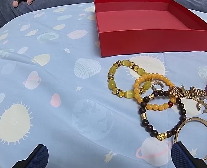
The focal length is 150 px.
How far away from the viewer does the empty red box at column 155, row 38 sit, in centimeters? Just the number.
24.0

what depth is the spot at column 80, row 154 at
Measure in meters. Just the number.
0.148

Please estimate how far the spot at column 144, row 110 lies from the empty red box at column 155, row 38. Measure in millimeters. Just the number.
135

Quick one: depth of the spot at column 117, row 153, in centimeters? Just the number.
14.6

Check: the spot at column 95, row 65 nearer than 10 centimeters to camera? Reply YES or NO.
NO

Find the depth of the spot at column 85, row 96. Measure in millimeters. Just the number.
205

